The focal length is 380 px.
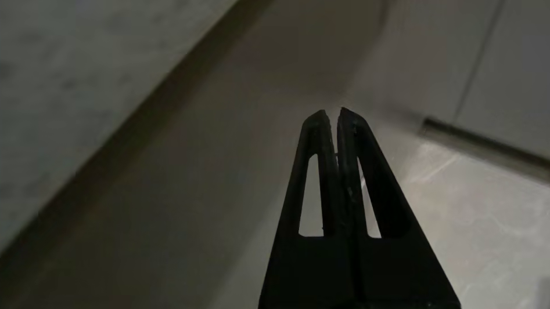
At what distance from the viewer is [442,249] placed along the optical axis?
2.715 feet

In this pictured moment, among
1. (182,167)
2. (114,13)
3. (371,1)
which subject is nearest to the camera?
(114,13)

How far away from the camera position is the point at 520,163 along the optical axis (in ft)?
2.919

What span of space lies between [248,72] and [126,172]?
0.191 ft

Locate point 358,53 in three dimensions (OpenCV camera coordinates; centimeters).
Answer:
(5.3, -6.5, 23.6)

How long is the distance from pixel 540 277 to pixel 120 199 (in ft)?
3.033

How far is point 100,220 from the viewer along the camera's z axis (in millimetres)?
105

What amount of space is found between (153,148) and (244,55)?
1.85 inches

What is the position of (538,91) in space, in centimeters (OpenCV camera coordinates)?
(48.9, -11.7, 66.0)

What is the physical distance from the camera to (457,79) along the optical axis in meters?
0.747

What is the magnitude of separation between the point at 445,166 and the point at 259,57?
89.9 centimetres

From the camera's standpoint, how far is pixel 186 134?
0.403 feet

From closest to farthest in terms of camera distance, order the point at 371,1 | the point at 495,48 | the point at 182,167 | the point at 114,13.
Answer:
the point at 114,13 → the point at 182,167 → the point at 371,1 → the point at 495,48

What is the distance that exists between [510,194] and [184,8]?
986mm

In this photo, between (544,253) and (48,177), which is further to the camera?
(544,253)

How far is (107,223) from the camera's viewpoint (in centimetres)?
10.7

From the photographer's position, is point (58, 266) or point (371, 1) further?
point (371, 1)

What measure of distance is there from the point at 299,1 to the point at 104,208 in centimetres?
10.7

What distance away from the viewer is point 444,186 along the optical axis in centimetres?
89.9

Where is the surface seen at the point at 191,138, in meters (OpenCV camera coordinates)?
(-0.027, -0.005, 0.126)

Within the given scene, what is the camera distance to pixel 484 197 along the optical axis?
86.9 cm

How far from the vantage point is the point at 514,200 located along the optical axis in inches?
33.55

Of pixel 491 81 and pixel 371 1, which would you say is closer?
pixel 371 1
